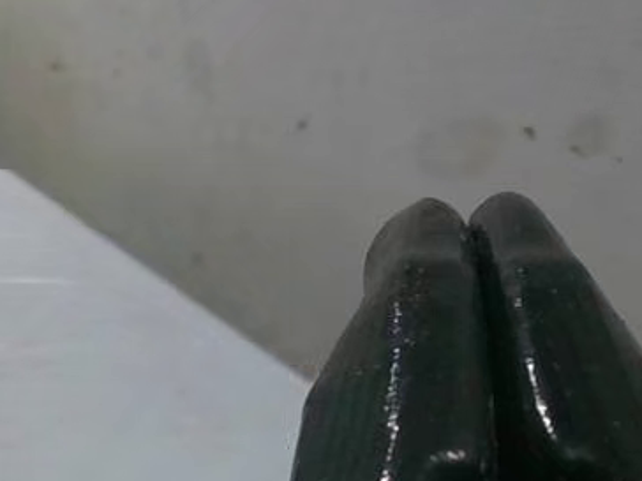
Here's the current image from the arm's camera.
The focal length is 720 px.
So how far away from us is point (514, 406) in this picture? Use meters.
0.063m
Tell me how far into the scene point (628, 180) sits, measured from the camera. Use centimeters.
39.4cm
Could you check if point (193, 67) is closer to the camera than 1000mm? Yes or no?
yes
